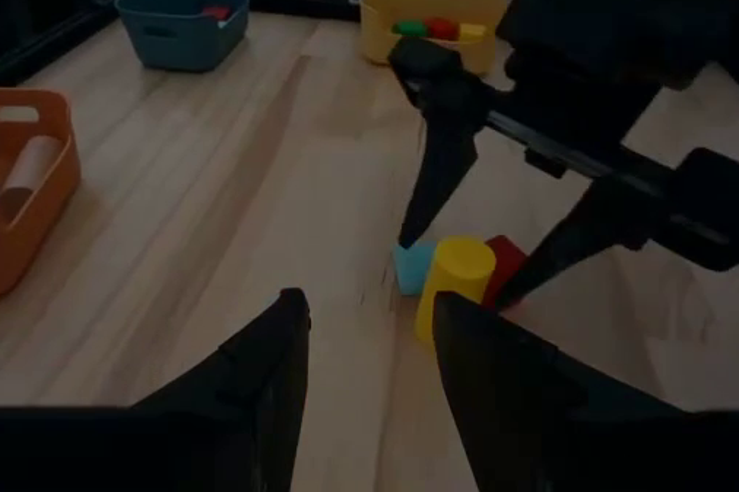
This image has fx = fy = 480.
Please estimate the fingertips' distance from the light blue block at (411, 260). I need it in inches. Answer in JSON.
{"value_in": 6.7}
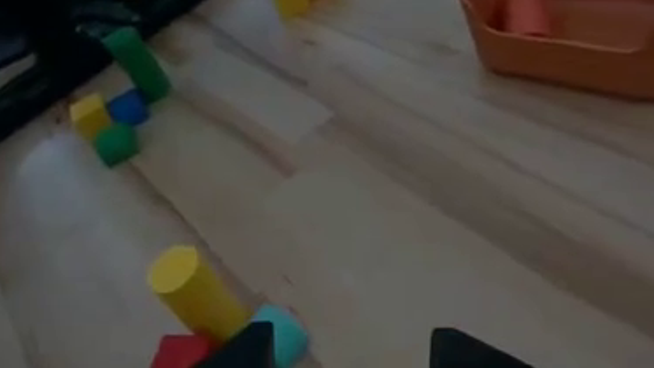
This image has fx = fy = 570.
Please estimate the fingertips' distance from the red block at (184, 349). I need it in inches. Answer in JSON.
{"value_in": 7.8}
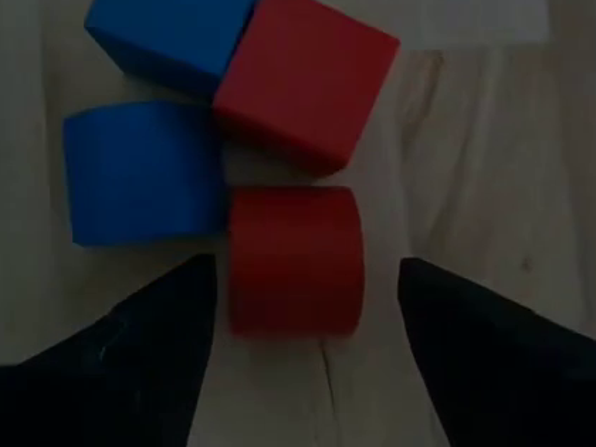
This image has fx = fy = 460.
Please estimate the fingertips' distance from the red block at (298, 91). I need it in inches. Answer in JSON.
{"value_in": 1.7}
